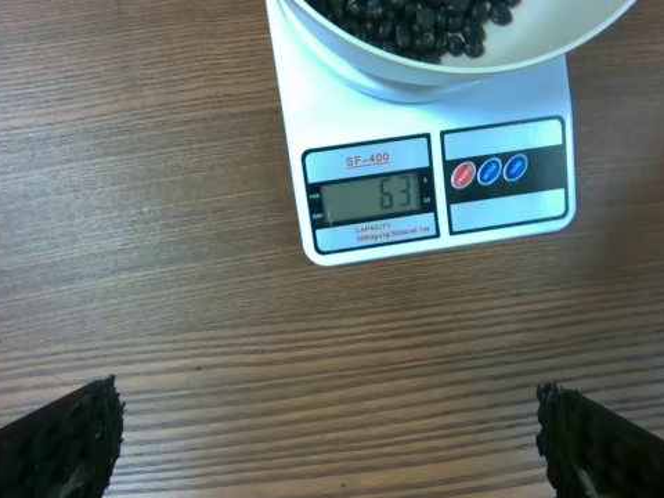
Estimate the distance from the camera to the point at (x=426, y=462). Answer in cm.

26.7cm

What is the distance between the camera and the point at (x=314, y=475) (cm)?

26.5cm

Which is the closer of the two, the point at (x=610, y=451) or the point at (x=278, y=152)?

the point at (x=610, y=451)

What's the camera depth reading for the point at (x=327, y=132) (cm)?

23.2cm

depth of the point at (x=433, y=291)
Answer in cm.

26.1cm

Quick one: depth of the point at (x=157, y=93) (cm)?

24.9cm

